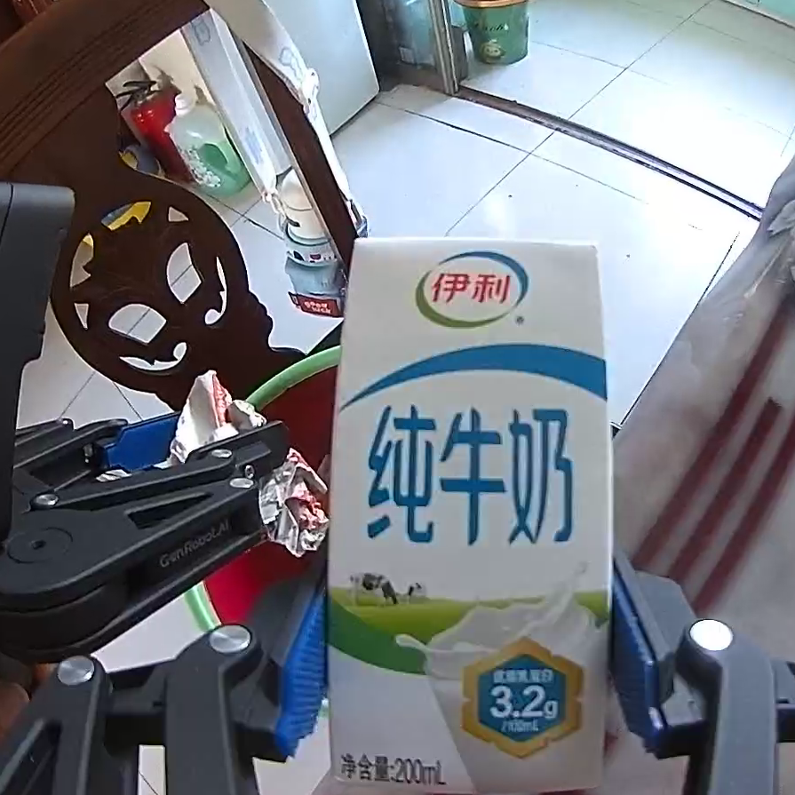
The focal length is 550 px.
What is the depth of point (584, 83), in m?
1.519
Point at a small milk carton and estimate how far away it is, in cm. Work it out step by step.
Location: (472, 451)
Edge pixels: (332, 514), (610, 517)
Size in pixels = sqrt((610 - 332)**2 + (517 - 514)**2) = 278 px
Physical size ~ 4.9 cm
Depth = focal length * physical size / size in pixels = 550 * 4.9 / 278 = 9.7 cm
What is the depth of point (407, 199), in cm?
135.0
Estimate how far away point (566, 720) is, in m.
0.085
